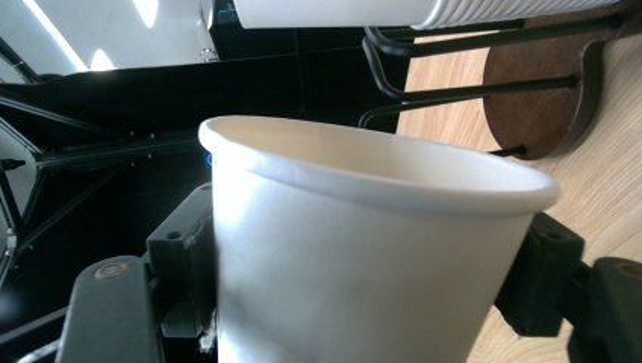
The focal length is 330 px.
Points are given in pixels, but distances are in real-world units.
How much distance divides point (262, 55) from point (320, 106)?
32.8 cm

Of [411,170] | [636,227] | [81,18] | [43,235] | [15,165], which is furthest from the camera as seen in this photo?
[81,18]

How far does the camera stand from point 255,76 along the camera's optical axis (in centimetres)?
130.9

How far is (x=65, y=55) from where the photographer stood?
2091 millimetres

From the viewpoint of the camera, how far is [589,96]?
192mm

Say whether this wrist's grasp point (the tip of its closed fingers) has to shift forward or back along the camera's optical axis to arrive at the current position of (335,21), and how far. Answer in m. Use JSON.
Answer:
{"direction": "forward", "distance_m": 0.045}

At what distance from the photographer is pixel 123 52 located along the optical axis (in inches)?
113.26

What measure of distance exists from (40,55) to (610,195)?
2.637 metres

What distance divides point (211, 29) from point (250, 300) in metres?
1.464

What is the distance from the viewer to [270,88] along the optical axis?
4.439ft

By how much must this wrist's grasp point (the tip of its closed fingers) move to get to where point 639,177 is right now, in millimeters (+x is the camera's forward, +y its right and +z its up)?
(64, 163, 8)

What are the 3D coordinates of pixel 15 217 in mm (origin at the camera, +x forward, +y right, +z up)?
(1234, -1147, -136)

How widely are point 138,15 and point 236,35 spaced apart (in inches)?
97.21

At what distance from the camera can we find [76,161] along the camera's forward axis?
1334mm

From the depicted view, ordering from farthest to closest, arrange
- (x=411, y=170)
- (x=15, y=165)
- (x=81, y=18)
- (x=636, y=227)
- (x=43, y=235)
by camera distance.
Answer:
(x=81, y=18), (x=43, y=235), (x=15, y=165), (x=636, y=227), (x=411, y=170)

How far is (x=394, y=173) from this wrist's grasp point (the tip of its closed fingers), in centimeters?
2.9

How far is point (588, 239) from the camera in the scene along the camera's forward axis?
0.216 m

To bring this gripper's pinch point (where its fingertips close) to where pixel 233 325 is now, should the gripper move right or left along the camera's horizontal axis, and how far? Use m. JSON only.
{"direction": "left", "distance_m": 0.027}

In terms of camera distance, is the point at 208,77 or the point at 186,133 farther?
the point at 186,133

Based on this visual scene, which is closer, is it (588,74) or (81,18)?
(588,74)

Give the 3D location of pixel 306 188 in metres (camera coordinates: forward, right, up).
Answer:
(0.049, -0.002, -0.001)

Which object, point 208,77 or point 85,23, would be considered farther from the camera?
point 85,23

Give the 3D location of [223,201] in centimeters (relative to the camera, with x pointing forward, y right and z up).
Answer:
(6.3, -1.9, -0.4)

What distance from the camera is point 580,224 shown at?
0.220 metres

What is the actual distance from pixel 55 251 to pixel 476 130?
1.700 meters

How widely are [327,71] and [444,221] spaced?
1.409 metres

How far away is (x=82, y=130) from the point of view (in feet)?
4.248
